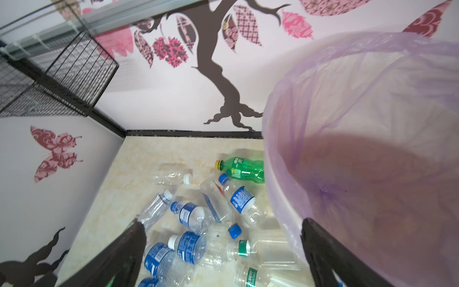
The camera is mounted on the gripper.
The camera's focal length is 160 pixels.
Q: Which side of the image would the green bottle move toward on its way to the white cap at <171, 242>, the left or the right?
A: left
Q: Would the fingertips move past the white cap at <171, 242> with the gripper advancing 90 mm?
A: No.
Q: Which direction in the image, down or up, should the green bottle be moved toward the white cap at <171, 242>?
A: down
